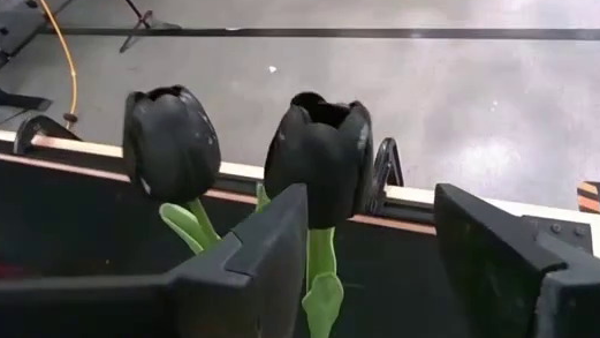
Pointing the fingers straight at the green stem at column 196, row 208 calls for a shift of 2.9in left and 1.1in down.
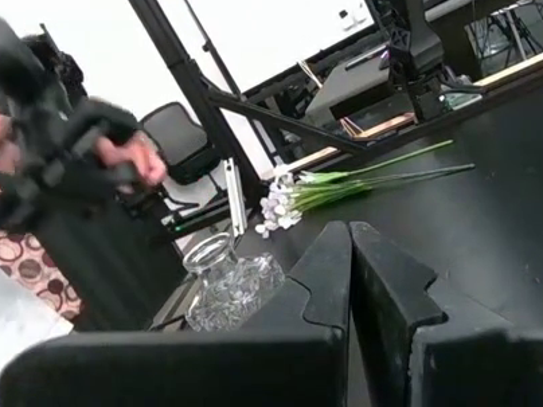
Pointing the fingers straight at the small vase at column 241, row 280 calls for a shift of 2.8in left and 6.1in down.
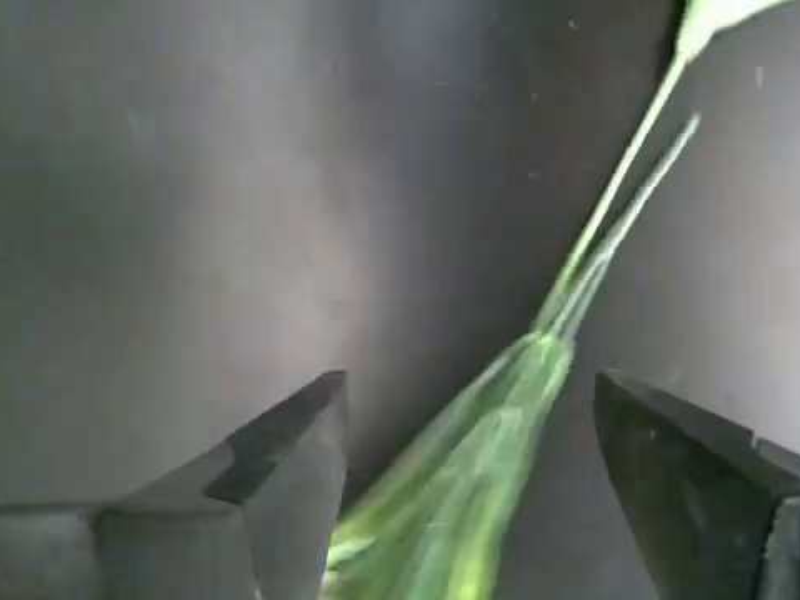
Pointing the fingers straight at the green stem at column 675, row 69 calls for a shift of 4.0in right and 2.7in up.
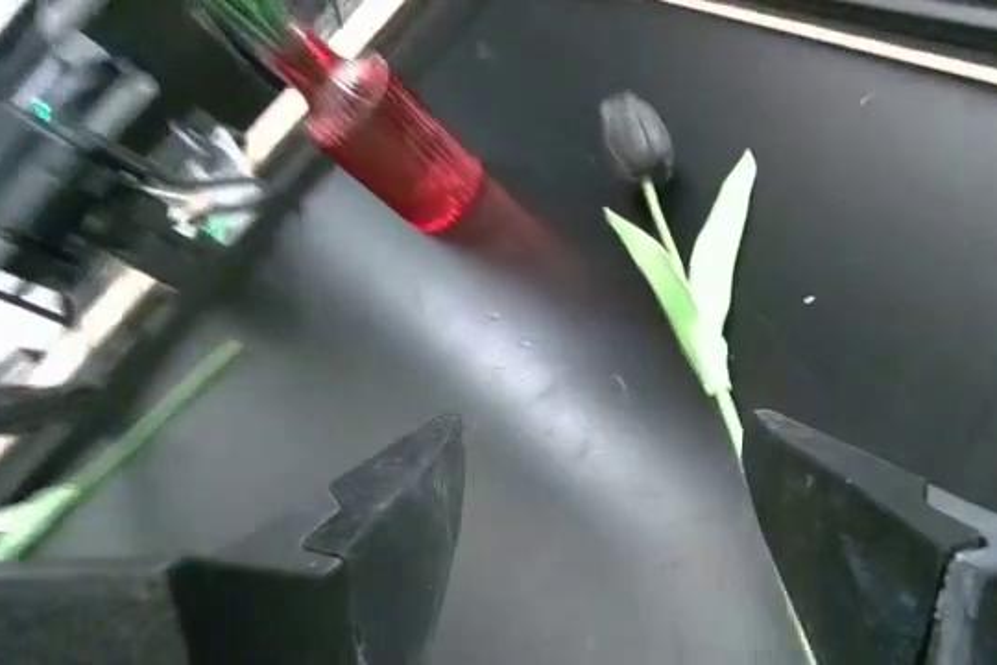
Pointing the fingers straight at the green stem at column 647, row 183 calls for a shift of 1.2in right and 0.8in up.
